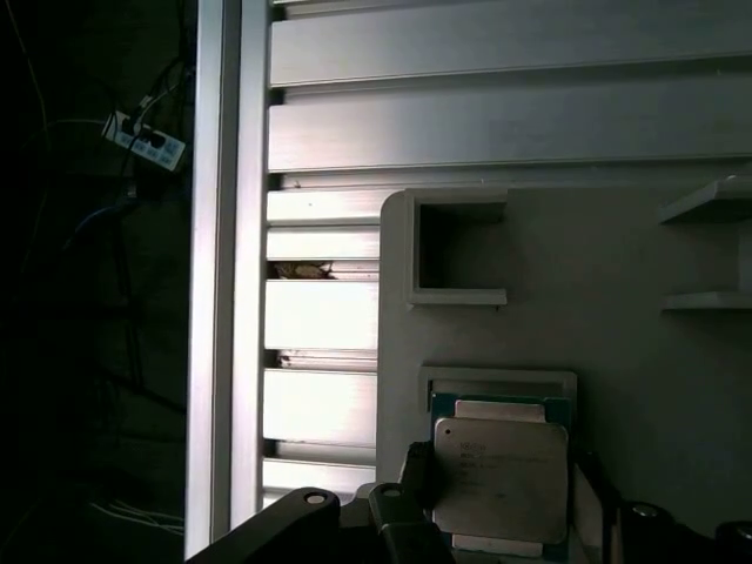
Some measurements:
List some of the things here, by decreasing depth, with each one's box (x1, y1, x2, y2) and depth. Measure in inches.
1. white power strip: [102, 112, 186, 172]; 40.7 in
2. gray plastic tray: [377, 186, 752, 532]; 7.0 in

